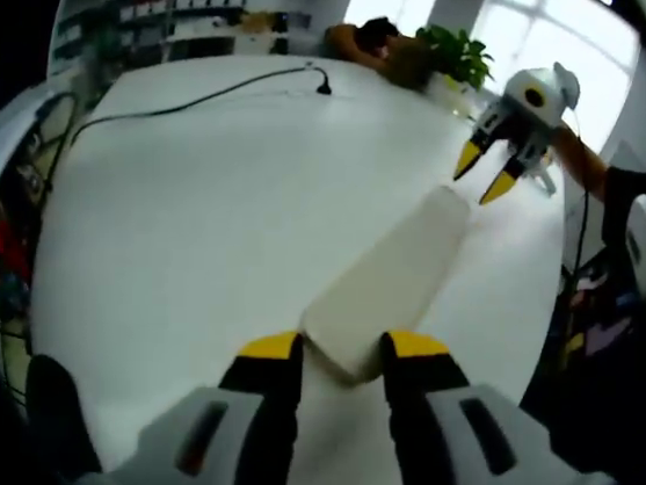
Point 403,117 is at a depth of 49.5 cm.
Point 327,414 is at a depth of 11.7 cm.
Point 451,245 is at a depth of 19.4 cm.
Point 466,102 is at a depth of 73.5 cm.
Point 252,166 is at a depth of 24.9 cm.
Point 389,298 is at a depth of 14.2 cm.
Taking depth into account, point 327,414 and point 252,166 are 23.9 cm apart.
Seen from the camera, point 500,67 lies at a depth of 142.0 cm.
